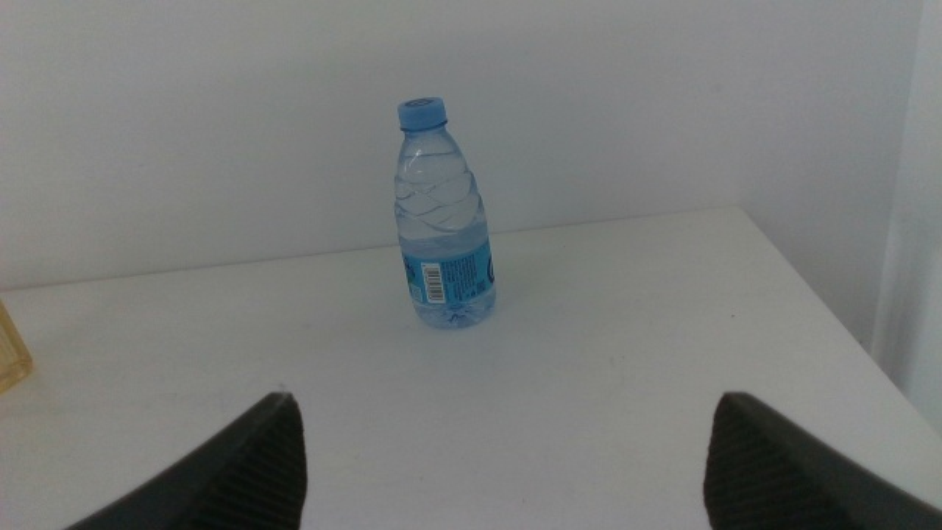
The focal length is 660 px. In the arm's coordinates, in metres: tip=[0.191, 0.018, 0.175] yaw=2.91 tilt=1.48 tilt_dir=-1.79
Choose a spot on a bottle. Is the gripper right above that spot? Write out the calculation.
Bottle: at (439, 206)
Going straight down, the gripper lands: below the image
Offset right in the image ≈ -0.039 m
Offset up in the image ≈ 0.330 m
Image right, in the arm's axes = (cos(yaw), sin(yaw)) = (cos(2.91), sin(2.91)) = (-0.973, 0.230)
Image up, in the arm's axes = (-sin(yaw), cos(yaw)) = (-0.230, -0.973)
Move = offset right × image right + offset up × image up = -0.039 × (-0.973, 0.230) + 0.330 × (-0.230, -0.973) = (-0.038, -0.330) m
New position = tip + move = (0.191, 0.018) + (-0.038, -0.330) = (0.153, -0.312) m
Distance to move = √((-0.038)² + (-0.330)²) = 0.332 m
Lined up (within 0.02 m)? 0.332 ≥ 0.02, so no
